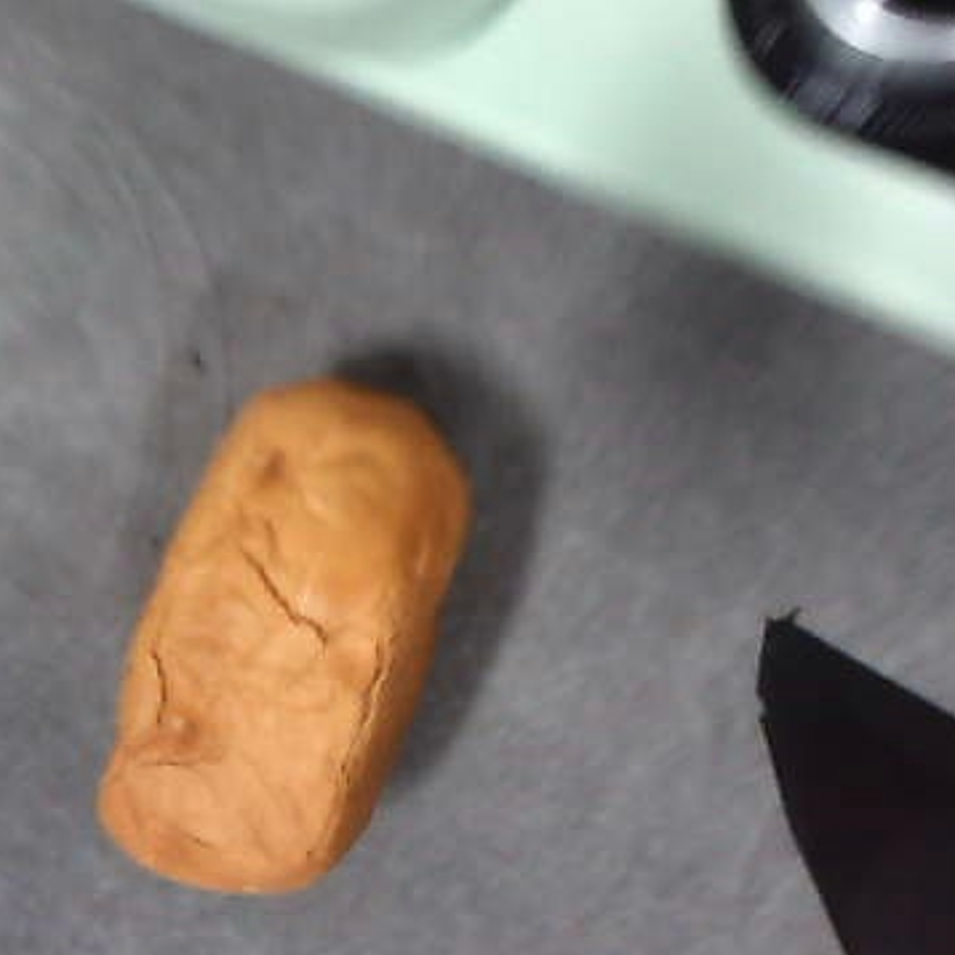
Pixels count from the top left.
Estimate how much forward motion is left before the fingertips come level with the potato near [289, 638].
63 mm

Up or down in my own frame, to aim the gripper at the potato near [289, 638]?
down

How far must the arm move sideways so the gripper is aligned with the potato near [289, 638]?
11 mm left

